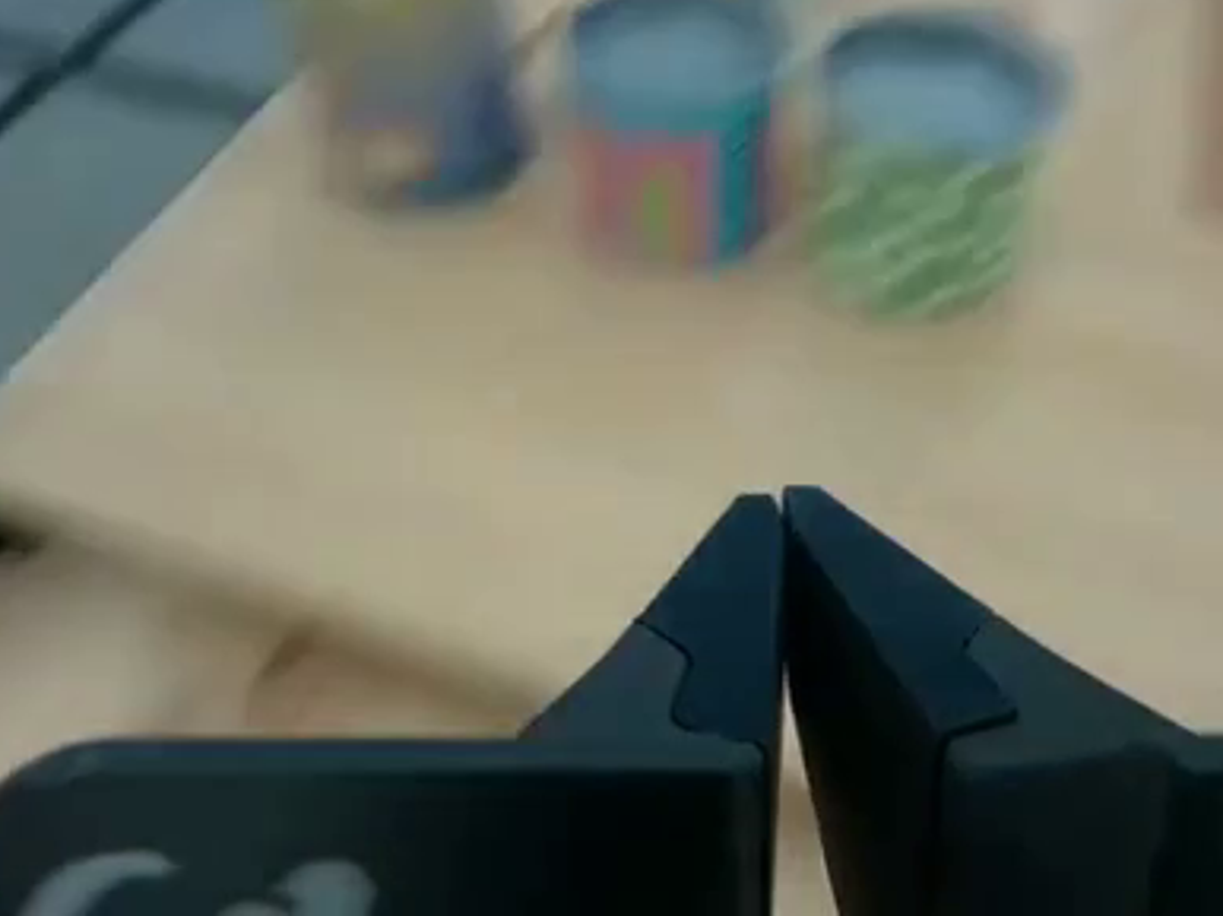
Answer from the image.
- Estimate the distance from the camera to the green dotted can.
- 272 mm.
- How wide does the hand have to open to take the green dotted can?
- 53 mm.
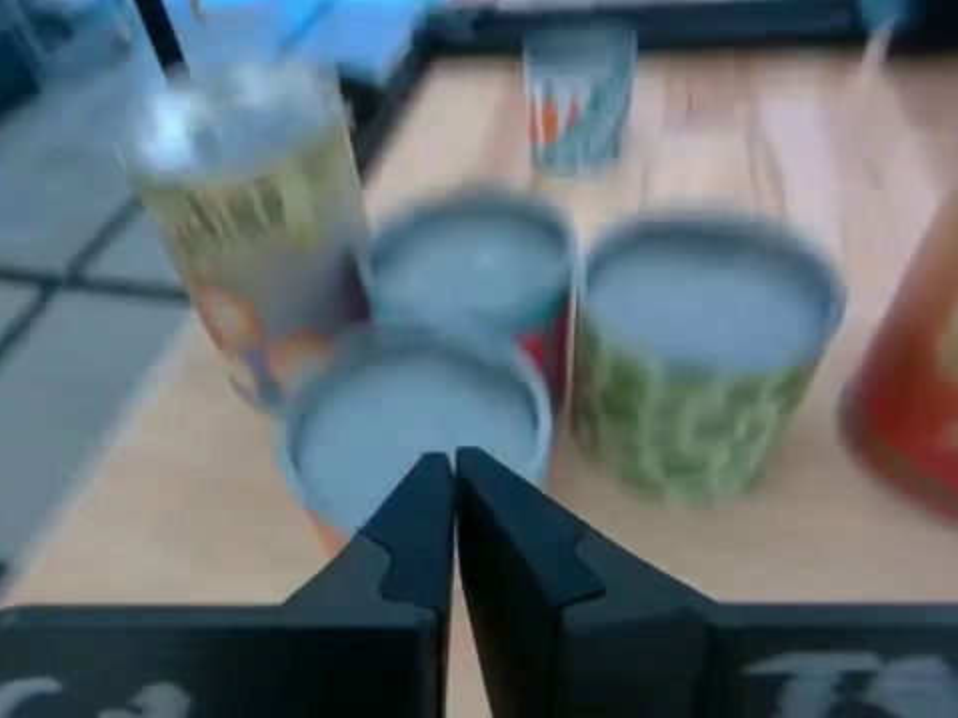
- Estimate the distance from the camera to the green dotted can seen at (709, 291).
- 163 mm.
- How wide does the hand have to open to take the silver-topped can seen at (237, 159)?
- 59 mm.
